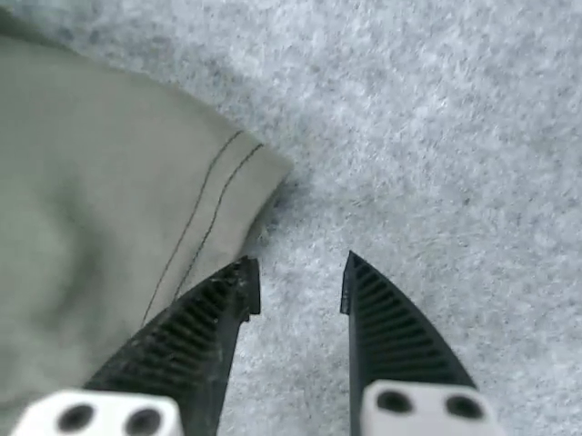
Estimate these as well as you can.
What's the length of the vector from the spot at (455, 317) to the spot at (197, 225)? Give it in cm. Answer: I'd say 11.7 centimetres.
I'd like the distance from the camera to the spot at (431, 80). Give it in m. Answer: The camera is 0.142 metres from the spot at (431, 80).
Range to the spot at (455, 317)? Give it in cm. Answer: Close to 17.9 centimetres.
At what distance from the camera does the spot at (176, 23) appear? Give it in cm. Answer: Its depth is about 13.1 centimetres.
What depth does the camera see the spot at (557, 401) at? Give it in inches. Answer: I'd say 7.9 inches.
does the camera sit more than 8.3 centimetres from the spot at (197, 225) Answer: yes
